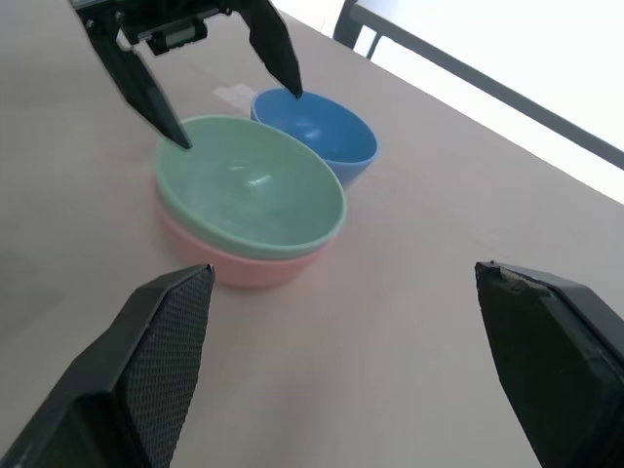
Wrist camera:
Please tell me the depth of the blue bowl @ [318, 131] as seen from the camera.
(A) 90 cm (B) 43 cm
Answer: B
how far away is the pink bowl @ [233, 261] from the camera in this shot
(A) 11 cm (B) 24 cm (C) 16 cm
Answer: B
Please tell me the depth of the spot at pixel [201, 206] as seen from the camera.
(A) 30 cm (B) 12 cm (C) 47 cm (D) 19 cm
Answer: A
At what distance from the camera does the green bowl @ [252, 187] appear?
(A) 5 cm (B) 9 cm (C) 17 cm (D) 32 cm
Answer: D
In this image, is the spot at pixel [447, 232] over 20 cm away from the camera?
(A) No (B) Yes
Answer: B
